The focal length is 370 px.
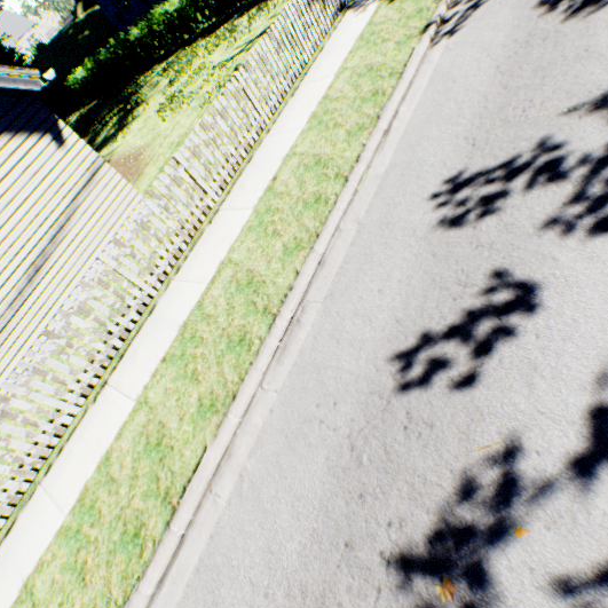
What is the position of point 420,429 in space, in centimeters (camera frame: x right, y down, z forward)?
(110, 119, 341)

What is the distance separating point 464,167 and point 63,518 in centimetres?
740

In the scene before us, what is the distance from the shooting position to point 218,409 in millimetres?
4715

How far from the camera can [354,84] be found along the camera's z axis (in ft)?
25.5

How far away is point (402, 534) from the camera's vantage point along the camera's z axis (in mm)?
3013

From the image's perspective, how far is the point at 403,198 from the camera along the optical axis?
529 cm

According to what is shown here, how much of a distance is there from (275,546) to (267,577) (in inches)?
10.2

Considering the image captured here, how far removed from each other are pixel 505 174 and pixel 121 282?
636cm

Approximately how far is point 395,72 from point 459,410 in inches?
260

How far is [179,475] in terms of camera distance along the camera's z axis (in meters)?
4.43

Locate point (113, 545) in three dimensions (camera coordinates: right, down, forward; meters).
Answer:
(-2.32, 2.95, 4.35)

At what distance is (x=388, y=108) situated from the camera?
6.59m

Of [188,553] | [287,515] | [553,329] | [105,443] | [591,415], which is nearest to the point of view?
[591,415]

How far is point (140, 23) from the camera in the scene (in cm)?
2237

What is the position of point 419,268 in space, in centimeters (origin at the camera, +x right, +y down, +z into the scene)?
(140, -42, 446)

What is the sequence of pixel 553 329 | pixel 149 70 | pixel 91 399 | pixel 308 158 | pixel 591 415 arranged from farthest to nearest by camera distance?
pixel 149 70
pixel 308 158
pixel 91 399
pixel 553 329
pixel 591 415

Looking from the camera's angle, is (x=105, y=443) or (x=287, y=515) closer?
(x=287, y=515)

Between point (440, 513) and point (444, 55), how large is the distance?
7.46 meters

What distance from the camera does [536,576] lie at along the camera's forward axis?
8.12ft

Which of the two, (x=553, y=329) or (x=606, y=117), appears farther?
(x=606, y=117)

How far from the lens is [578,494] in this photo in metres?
2.60

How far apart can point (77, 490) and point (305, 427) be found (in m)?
3.78

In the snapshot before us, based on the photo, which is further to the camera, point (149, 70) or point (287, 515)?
point (149, 70)
